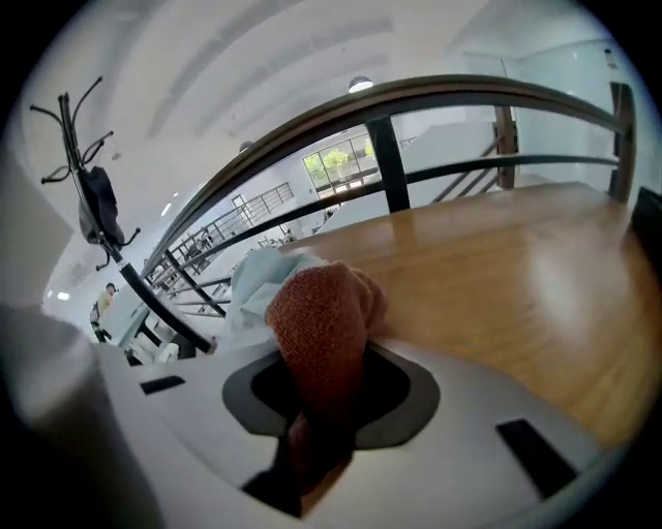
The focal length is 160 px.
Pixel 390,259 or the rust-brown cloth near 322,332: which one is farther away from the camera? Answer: Pixel 390,259 is deeper.
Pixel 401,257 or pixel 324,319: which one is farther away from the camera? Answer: Pixel 401,257 is deeper.
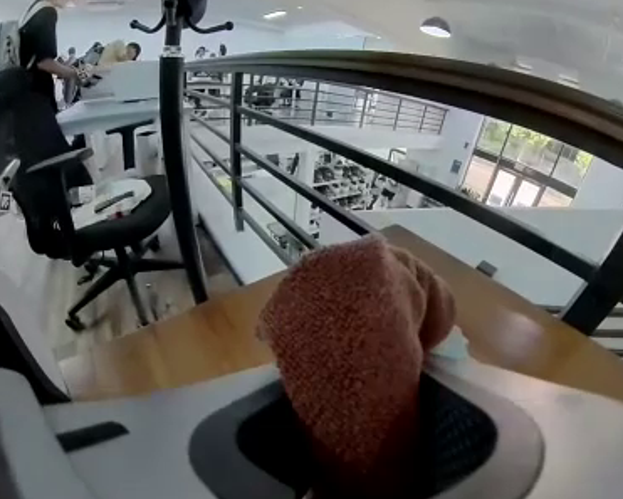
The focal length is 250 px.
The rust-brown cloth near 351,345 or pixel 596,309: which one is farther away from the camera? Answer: Pixel 596,309 is deeper.
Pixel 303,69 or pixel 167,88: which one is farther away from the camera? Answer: Pixel 303,69 is deeper.
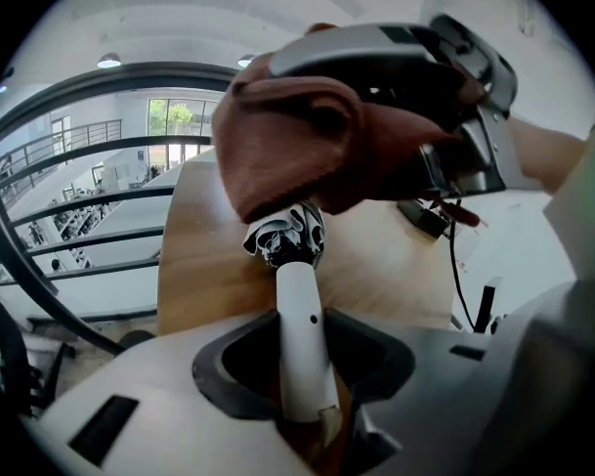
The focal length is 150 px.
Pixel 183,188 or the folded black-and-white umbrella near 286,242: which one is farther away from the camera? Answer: Pixel 183,188 is deeper.
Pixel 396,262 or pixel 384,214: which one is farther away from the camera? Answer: Pixel 384,214 is deeper.
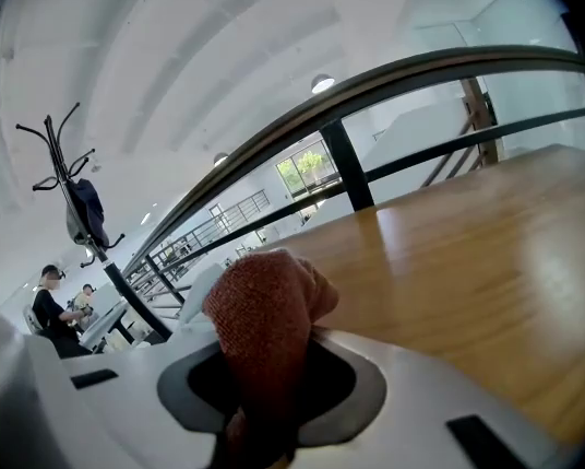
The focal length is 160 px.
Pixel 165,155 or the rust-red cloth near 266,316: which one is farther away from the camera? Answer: Pixel 165,155 is deeper.
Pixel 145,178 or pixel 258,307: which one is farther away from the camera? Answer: Pixel 145,178 is deeper.
